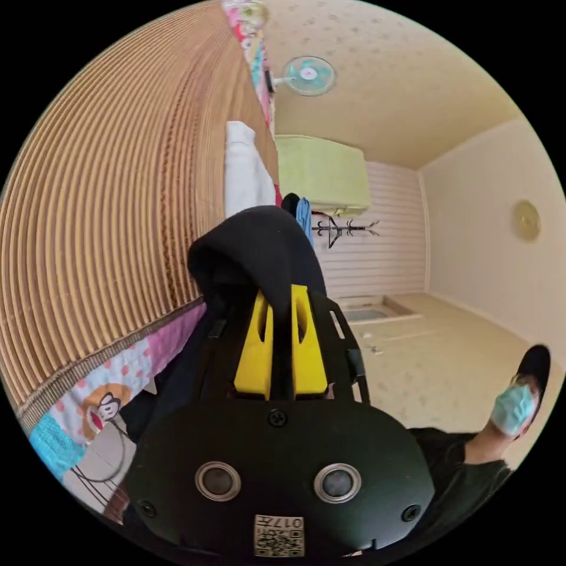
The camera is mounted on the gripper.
Out of the spot at (228,211) and the spot at (157,223), which is closer in?
Answer: the spot at (157,223)
i need the depth for the spot at (158,201)
Answer: 11.6 centimetres
Please determine how far apart the spot at (228,211) and the spot at (158,201) are.
Answer: 14.9 centimetres
